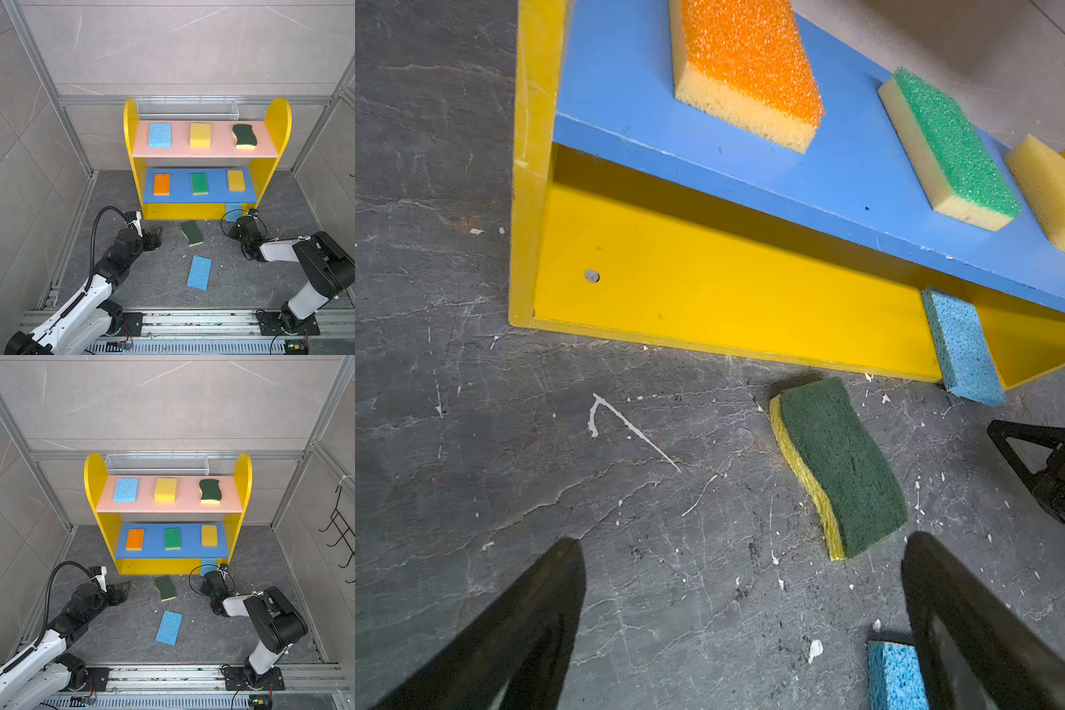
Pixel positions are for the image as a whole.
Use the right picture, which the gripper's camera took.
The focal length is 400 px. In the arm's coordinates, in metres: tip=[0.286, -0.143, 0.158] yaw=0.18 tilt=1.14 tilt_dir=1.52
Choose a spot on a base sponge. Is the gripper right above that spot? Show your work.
Base sponge: pixel (963, 347)
Spot straight below the gripper: (613, 605)
Offset right in the image ≈ 0.316 m
Offset up in the image ≈ 0.224 m
Image right, in the arm's axes = (cos(yaw), sin(yaw)) = (cos(0.18), sin(0.18)) = (0.984, 0.179)
Image up, in the arm's axes = (-sin(yaw), cos(yaw)) = (-0.179, 0.984)
Move = offset right × image right + offset up × image up = 0.316 × (0.984, 0.179) + 0.224 × (-0.179, 0.984) = (0.271, 0.277) m
Target = tip + move = (0.286, -0.143) + (0.271, 0.277) = (0.557, 0.134) m
Length of the move = √(0.271² + 0.277²) = 0.388 m
Lined up (within 0.02 m)? 0.388 ≥ 0.02, so no
